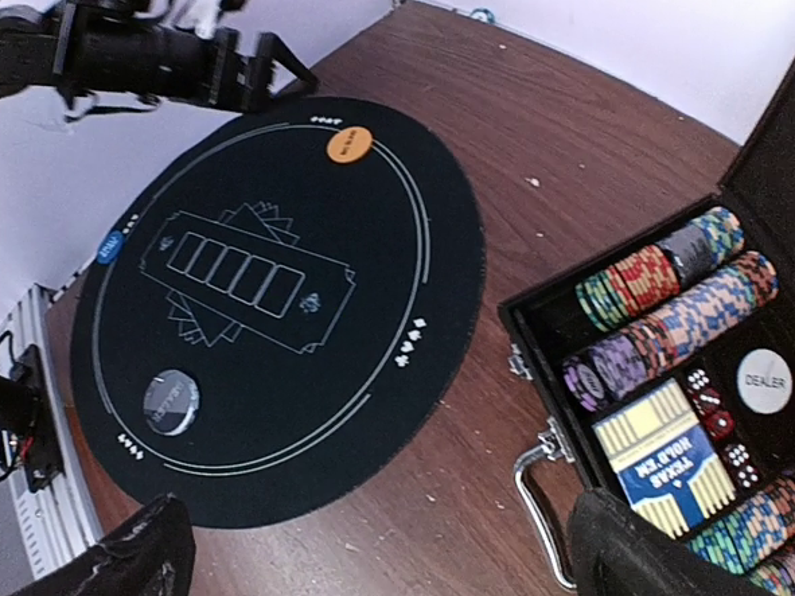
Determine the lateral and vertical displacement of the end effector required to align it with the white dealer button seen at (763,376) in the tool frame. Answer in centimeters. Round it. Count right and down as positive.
[27, 7]
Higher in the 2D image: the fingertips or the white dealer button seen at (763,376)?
The white dealer button seen at (763,376).
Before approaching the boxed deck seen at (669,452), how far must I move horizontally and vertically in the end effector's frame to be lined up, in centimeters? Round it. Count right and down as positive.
[18, 10]
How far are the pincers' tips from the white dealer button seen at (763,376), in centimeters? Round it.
31
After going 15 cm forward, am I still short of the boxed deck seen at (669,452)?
No.
